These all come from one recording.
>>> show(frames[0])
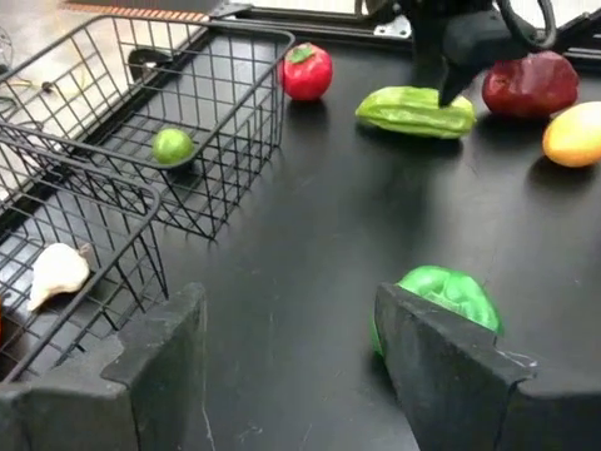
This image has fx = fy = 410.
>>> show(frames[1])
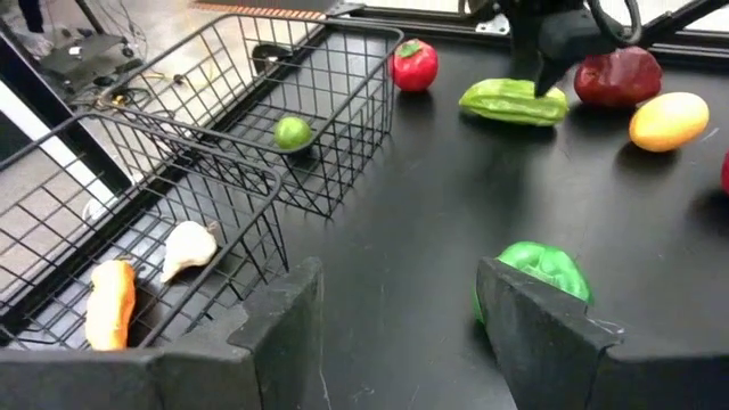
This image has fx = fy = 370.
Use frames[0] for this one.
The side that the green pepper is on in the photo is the right.
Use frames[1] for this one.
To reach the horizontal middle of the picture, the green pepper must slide left.
